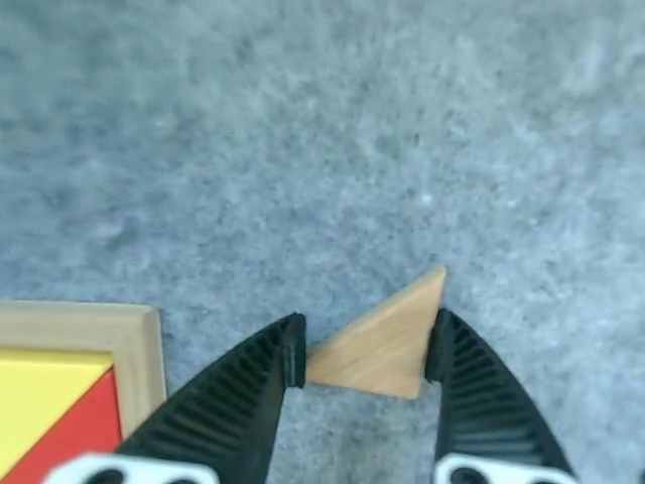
Input: The plain wooden triangle at (387, 344) is how far from the camera? [cm] Number only.
Output: 11.4
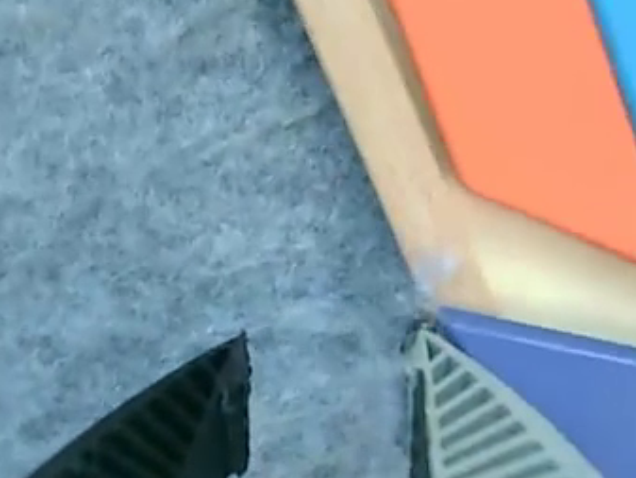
Input: Pixel (172, 85) is how far from the camera? [cm] Number only.
Output: 13.8
